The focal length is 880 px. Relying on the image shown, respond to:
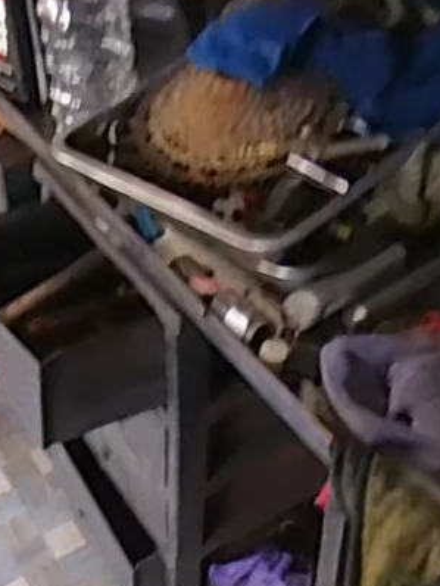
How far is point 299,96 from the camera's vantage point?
82.7 cm

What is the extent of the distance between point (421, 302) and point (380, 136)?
146 mm

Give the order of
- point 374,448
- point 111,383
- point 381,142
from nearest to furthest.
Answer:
1. point 374,448
2. point 381,142
3. point 111,383

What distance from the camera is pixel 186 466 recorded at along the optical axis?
1066mm

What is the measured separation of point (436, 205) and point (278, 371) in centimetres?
18.3

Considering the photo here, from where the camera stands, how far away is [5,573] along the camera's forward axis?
152.6 centimetres

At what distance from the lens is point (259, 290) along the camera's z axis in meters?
0.798

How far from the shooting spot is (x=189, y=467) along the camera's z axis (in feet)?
3.510

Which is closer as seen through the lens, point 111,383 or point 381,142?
point 381,142

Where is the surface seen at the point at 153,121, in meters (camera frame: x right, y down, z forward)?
(-0.064, -0.158, 0.854)

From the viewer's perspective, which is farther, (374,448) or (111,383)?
(111,383)

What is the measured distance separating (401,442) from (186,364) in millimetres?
395

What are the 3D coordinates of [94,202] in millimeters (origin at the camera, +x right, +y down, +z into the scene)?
(-124, -87, 878)

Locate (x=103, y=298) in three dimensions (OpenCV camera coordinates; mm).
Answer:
(-147, 7, 1106)

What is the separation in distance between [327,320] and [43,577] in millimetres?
1014

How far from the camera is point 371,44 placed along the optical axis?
853 mm

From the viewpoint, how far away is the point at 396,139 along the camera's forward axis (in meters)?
0.791

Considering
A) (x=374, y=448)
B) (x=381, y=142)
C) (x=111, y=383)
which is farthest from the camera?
(x=111, y=383)

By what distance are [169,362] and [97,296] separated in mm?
186

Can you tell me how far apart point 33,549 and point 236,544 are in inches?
19.81

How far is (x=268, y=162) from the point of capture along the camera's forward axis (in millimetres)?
795

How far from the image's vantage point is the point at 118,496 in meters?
1.305
